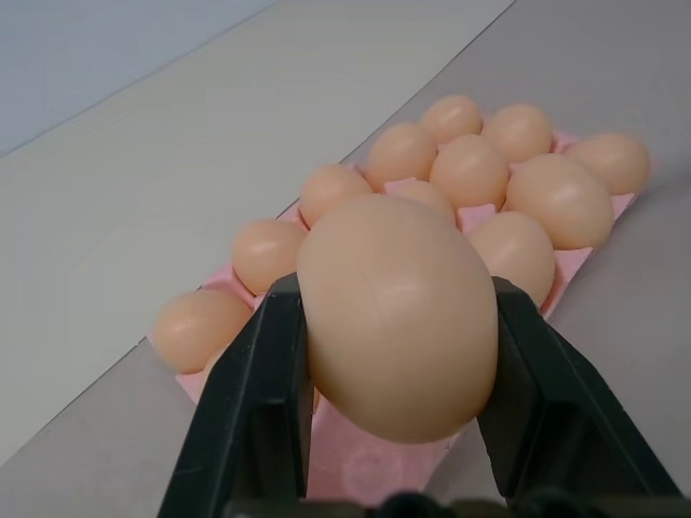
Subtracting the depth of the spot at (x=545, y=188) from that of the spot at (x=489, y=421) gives -10.7 centimeters.
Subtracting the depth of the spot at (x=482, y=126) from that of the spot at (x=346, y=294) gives -18.2 centimeters.
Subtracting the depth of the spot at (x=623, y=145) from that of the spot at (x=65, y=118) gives 27.5 centimeters.
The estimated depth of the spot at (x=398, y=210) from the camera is 8.2 centimeters.
